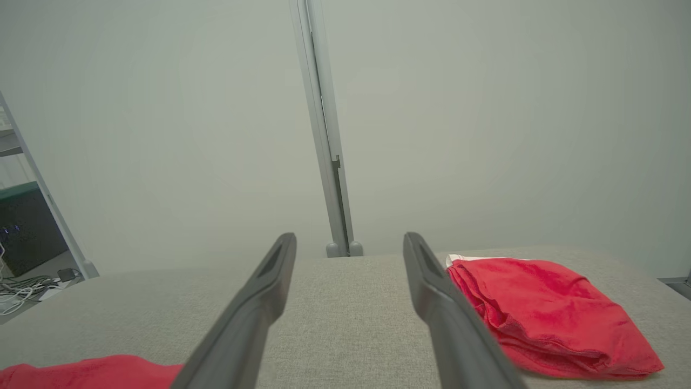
**Need to know the nearer one: the spot at pixel <350, 220> or the spot at pixel <567, 328>.**
The spot at pixel <567, 328>.

**Need to know the nearer one: the spot at pixel <641, 294> or the spot at pixel <364, 101>.**
The spot at pixel <641, 294>.

**Does the spot at pixel <401, 114> fall at a range of less than 100 centimetres from the camera? Reply YES or NO.**
YES.

**Less than 100 centimetres from the camera: is that where the spot at pixel <639, 163> is? Reply YES or NO.**
YES.

**What's the camera's distance to the spot at pixel <60, 21>?**
66.7 centimetres.

**how far is the spot at pixel <60, 21> from the spot at pixel <567, 328> in real life**
124.1 centimetres.

